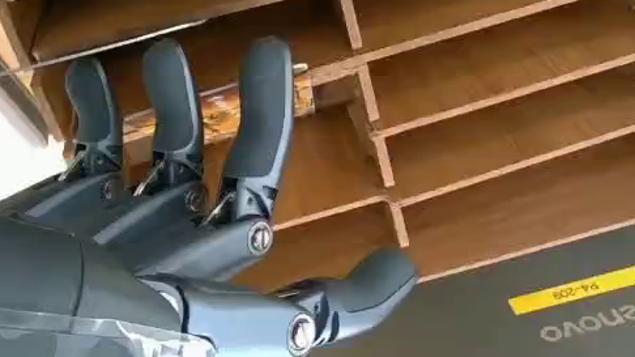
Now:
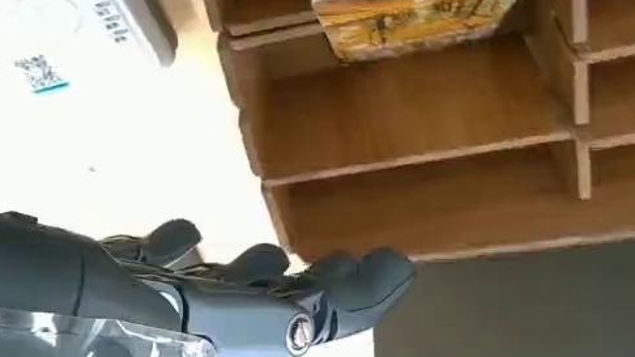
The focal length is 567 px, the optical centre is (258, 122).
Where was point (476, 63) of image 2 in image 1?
[307, 136]
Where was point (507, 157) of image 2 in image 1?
[346, 214]
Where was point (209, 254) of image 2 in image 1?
hidden
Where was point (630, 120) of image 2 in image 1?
[428, 179]
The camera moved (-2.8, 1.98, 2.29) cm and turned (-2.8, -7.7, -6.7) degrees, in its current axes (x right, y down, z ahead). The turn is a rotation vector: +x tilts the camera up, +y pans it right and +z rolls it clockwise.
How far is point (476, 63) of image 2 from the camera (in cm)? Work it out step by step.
Same point in image 1: (307, 136)
Lens distortion: small
With the camera's turn undone = (307, 136) rotated by (2.8, 7.7, 6.7) degrees = (385, 119)
Disparity in x = 385 - 476 = -91 px
Pixels from centre = 385 - 258 = 127 px
Depth = (focal length * move right - pixels from centre * move ahead) / disparity = (567 * (-2.8) - 127 * 2.29) / (-91) = (-1587.6 - 290.83) / (-91) = -1878.43 / (-91) = 20.6 cm
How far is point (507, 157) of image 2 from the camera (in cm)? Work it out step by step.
Same point in image 1: (346, 214)
Lens distortion: small
With the camera's turn undone = (346, 214) rotated by (2.8, 7.7, 6.7) degrees = (415, 202)
Disparity in x = 415 - 507 = -92 px
Pixels from centre = 415 - 258 = 157 px
Depth = (focal length * move right - pixels from centre * move ahead) / disparity = (567 * (-2.8) - 157 * 2.29) / (-92) = (-1587.6 - 359.53) / (-92) = -1947.13 / (-92) = 21.2 cm
